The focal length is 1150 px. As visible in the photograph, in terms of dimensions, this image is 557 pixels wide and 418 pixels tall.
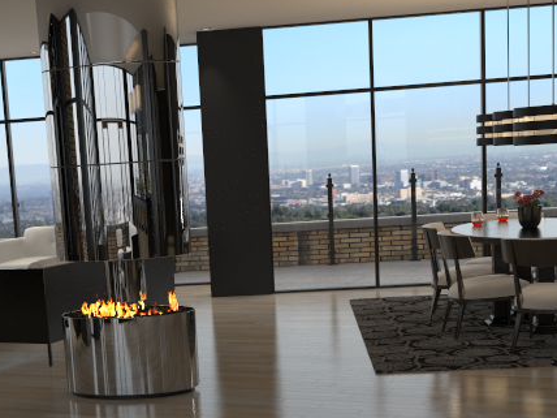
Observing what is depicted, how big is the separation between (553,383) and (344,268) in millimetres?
5301

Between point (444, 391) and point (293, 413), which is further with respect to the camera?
point (444, 391)

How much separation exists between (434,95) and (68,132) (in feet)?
19.1

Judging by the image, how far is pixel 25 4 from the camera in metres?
9.12

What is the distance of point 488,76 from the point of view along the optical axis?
479 inches

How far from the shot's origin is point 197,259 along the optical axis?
1354cm

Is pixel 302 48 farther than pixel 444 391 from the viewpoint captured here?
Yes

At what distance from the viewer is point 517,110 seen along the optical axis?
27.8 ft

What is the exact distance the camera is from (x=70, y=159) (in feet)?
23.5

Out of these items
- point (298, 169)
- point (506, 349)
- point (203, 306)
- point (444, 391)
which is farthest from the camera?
point (298, 169)

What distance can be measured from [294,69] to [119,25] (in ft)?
17.4

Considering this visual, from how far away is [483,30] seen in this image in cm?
1210

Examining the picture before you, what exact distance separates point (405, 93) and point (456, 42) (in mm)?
686

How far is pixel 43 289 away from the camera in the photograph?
8504mm

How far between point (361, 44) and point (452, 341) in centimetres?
442

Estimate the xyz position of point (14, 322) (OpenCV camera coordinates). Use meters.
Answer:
(-2.01, 0.85, 8.63)

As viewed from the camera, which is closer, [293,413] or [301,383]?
[293,413]

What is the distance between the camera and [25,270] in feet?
28.1

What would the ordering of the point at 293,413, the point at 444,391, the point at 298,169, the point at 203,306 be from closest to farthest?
1. the point at 293,413
2. the point at 444,391
3. the point at 203,306
4. the point at 298,169

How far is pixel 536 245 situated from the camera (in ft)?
26.2

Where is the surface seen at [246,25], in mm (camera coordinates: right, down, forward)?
(-338, -1810, 11937)

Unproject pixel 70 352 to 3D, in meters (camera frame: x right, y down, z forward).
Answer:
(-1.34, 0.92, 7.33)

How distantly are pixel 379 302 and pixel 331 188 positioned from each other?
5.65 feet
